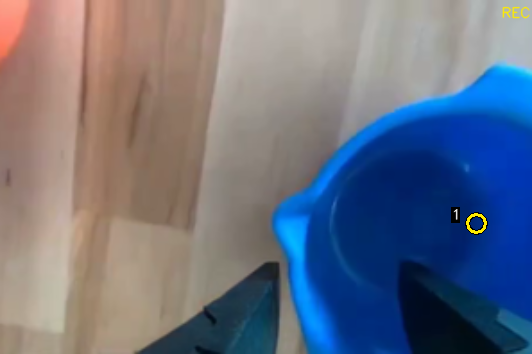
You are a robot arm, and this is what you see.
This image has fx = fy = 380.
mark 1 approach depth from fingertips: 2.1 cm
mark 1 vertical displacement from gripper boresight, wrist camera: up by 0.8 cm
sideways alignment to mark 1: right by 4.6 cm
